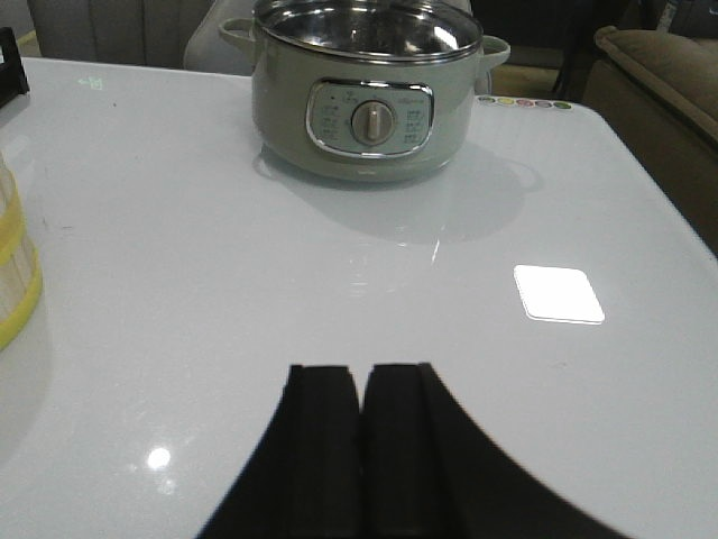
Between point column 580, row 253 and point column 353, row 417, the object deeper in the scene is point column 580, row 253.
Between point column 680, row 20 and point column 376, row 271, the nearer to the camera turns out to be point column 376, row 271.
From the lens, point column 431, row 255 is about 0.50 meters away.
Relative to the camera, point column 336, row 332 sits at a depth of 0.41 meters.
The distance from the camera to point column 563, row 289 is 0.48 meters.
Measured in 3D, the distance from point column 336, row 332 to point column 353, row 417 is 0.32 meters.
